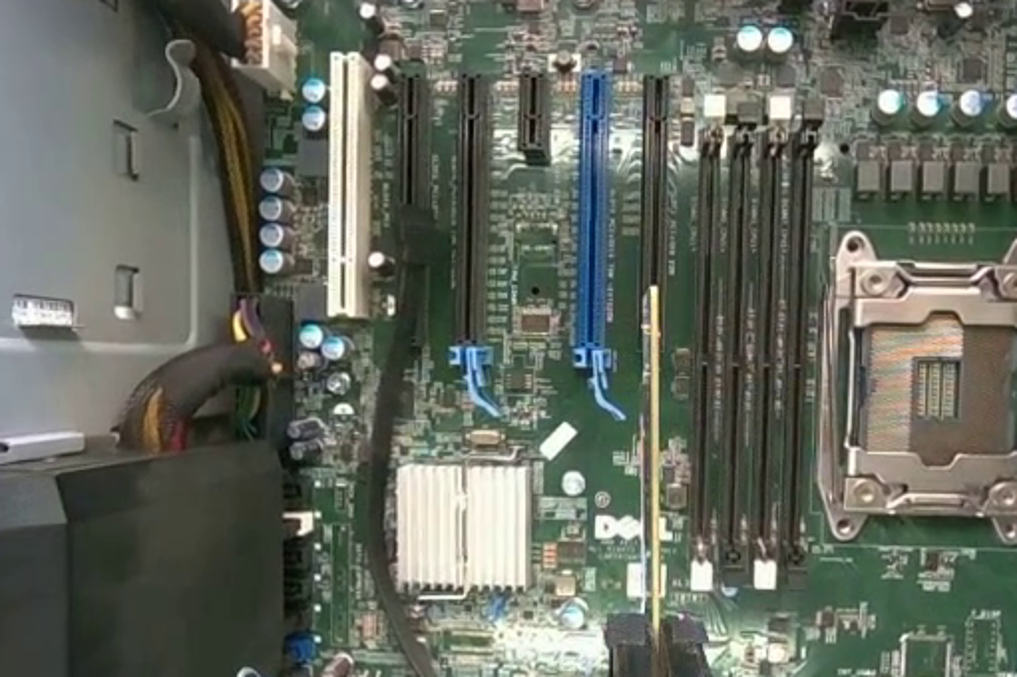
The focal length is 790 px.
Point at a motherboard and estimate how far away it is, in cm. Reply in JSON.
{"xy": [793, 241], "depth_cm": 26.0}
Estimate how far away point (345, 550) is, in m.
0.28
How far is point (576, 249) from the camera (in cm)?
26.6
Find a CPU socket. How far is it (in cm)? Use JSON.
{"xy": [938, 357], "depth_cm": 25.9}
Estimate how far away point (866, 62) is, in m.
0.26
